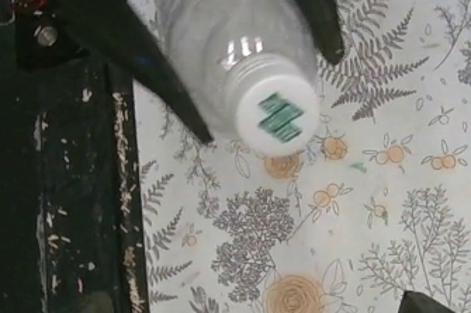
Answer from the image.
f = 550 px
Q: Suppose the picture is drawn on a screen starting at its top row. Which shows up first, the white cap at (270,100) or the bottle at (236,38)?
A: The bottle
Q: Cropping slivers off the image's upper edge, which object is lost sooner, the bottle at (236,38) or the white cap at (270,100)?
A: The bottle
